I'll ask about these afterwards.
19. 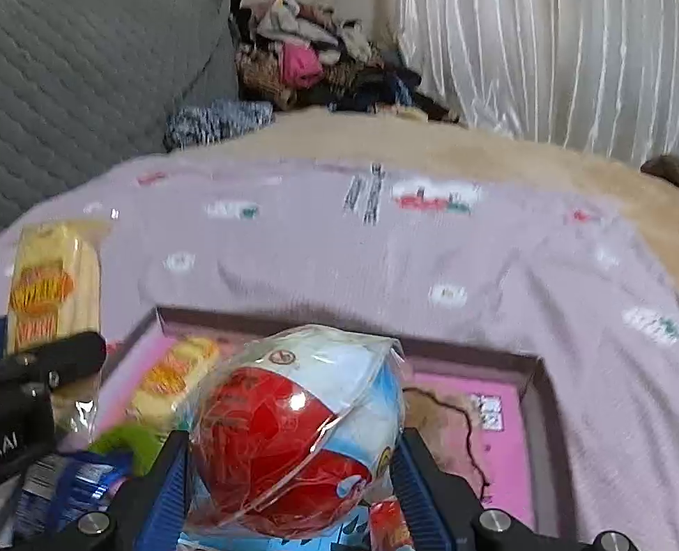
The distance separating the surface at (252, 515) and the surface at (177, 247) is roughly 42 centimeters.
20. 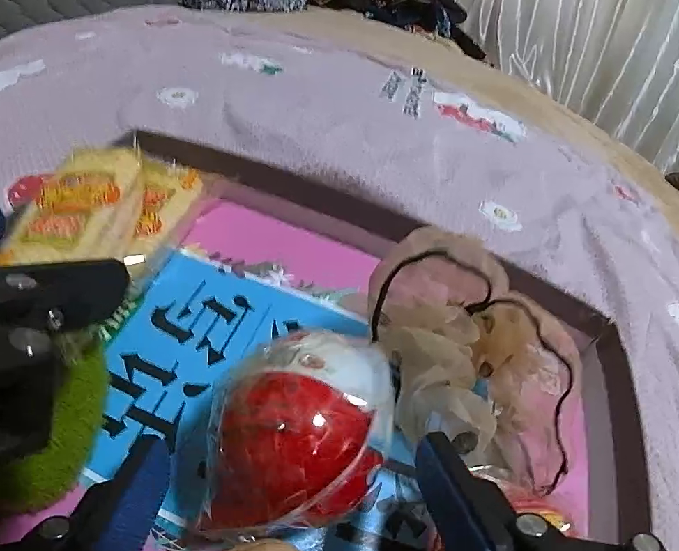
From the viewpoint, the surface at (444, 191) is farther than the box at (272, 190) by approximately 8 centimeters.
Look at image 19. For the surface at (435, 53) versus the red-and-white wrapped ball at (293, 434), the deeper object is the surface at (435, 53).
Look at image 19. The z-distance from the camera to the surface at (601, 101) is 203 centimeters.
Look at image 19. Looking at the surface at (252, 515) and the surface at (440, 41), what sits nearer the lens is the surface at (252, 515).
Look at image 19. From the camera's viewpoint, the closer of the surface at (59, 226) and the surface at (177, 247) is the surface at (59, 226).
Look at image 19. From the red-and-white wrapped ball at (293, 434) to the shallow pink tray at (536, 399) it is 24 centimeters.
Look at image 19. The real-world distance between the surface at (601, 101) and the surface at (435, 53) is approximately 102 centimeters.
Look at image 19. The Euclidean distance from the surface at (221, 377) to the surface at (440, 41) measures 240 centimeters.
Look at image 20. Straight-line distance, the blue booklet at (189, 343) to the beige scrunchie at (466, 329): 11 centimeters.
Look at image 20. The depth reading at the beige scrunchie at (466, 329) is 15 centimeters.
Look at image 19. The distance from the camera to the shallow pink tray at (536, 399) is 27 centimeters.
